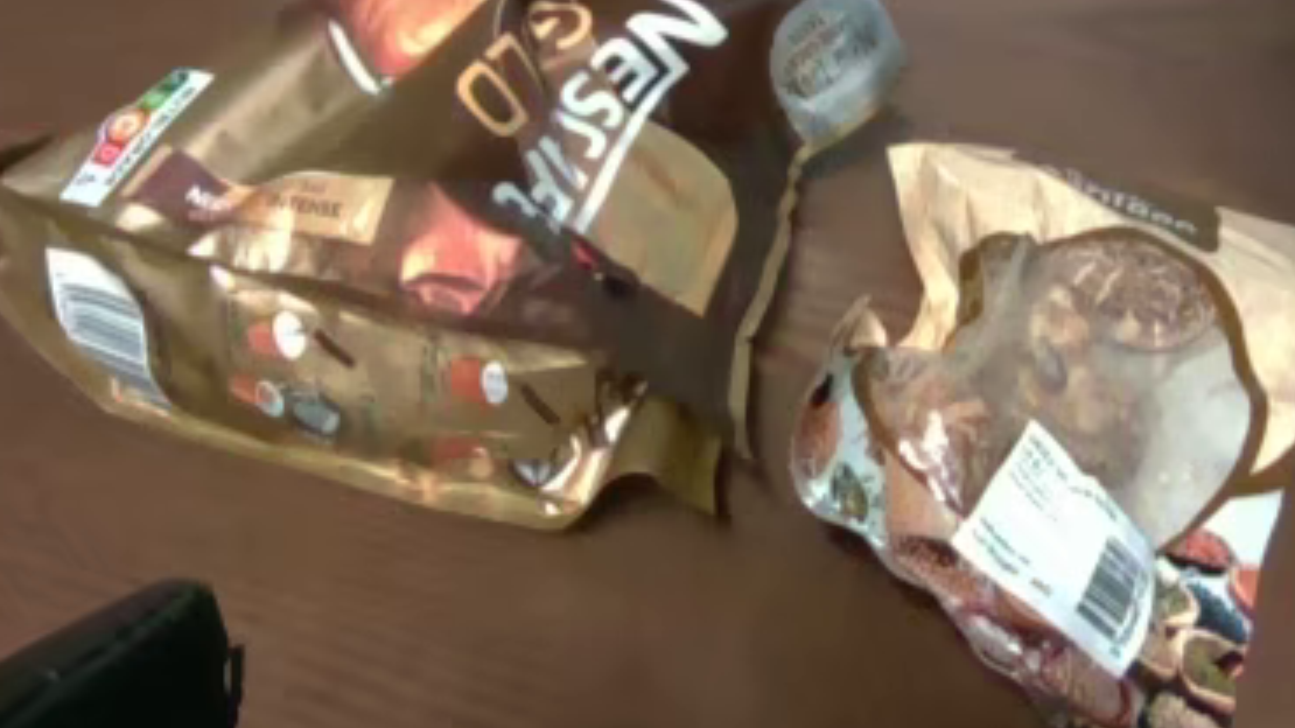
Which way should the brown Nescafe bag @ (393, 260) slide to reach the farther side edge of the photo, left or right?
=> right
If the photo were rotated a quarter turn clockwise, would the snack bag @ (1041, 446) end up nearer the bottom or top?
=> bottom
